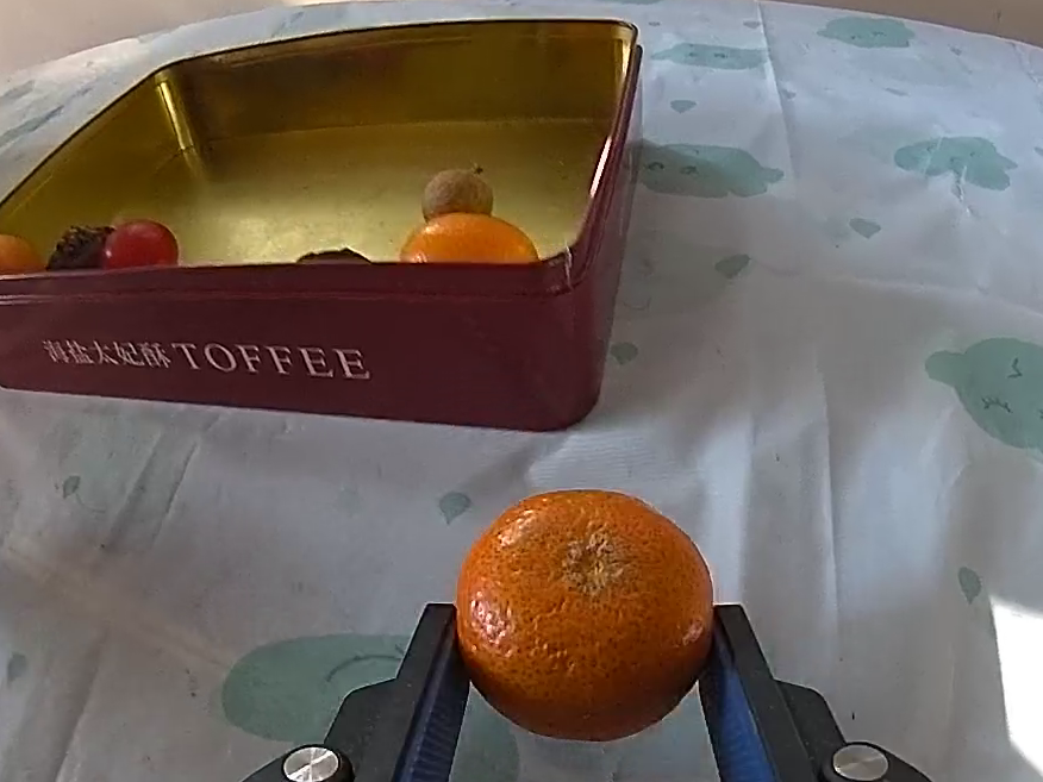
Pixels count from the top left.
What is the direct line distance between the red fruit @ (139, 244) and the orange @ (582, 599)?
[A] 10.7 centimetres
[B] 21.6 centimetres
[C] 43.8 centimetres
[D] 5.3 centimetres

B

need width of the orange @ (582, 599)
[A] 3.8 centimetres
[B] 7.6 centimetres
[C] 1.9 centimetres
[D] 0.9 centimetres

A

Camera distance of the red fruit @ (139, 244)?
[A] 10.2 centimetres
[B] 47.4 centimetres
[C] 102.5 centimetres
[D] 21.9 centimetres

D

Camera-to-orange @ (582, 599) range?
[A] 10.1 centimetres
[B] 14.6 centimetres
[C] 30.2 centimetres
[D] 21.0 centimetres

A

